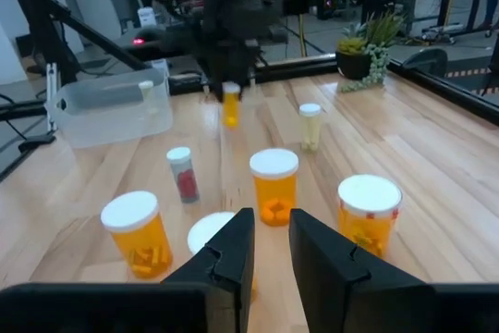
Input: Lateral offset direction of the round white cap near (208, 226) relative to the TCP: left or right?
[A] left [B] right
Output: A
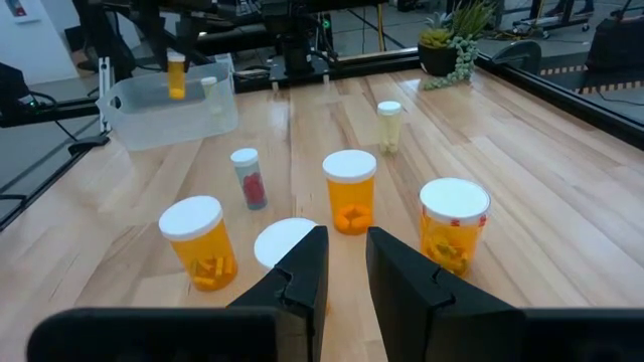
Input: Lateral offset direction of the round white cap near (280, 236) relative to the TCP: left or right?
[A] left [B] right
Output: A
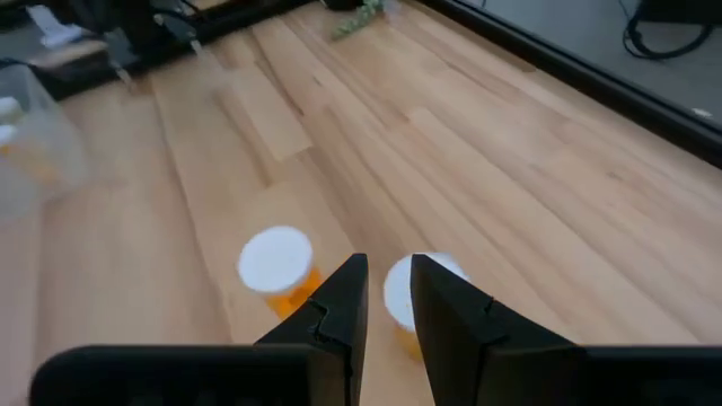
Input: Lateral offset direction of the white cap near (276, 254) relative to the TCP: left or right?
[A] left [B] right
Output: A
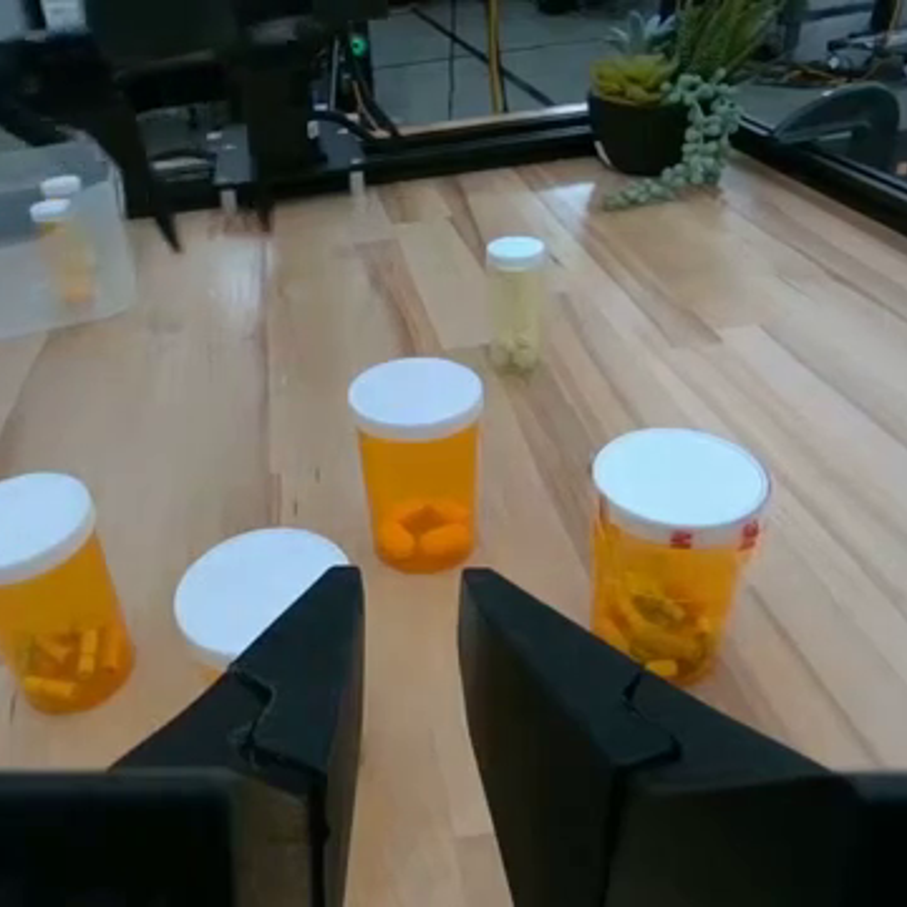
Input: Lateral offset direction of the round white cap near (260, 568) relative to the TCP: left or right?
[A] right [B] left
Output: B
